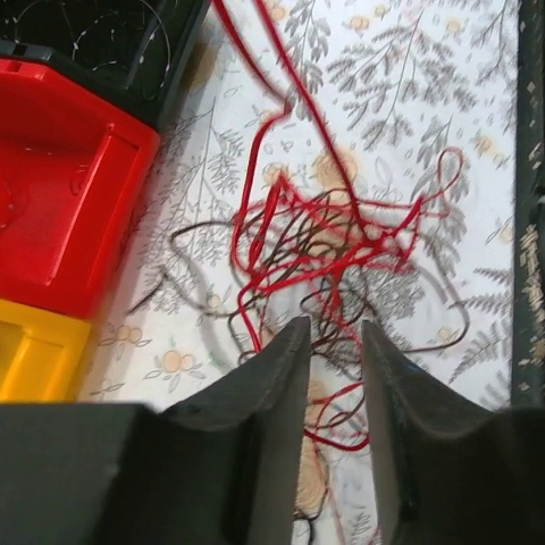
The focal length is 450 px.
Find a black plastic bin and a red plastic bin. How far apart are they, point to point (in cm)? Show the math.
Black plastic bin: pixel (125, 50), depth ≈ 32.1 cm
Red plastic bin: pixel (69, 158), depth ≈ 30.2 cm
Difference across the image ≈ 8.9 cm
Depth difference = 32.1 - 30.2 = 1.9 cm
Total distance = √(difference across the image² + depth difference²) = √(8.9² + 1.9²) = 9.1 cm
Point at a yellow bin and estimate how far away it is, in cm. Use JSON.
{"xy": [36, 345], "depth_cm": 22.9}
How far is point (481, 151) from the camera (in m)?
0.288
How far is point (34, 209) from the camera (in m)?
0.296
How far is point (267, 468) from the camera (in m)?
0.073
